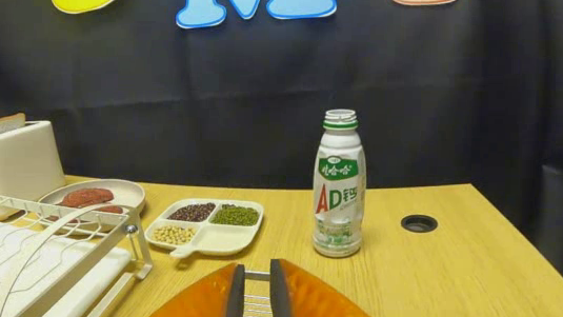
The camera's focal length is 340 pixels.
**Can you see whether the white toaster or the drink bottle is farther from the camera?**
The white toaster.

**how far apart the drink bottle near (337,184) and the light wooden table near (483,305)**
Approximately 22.6 cm.

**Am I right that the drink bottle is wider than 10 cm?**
No.

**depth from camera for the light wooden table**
Approximately 24.7 cm.

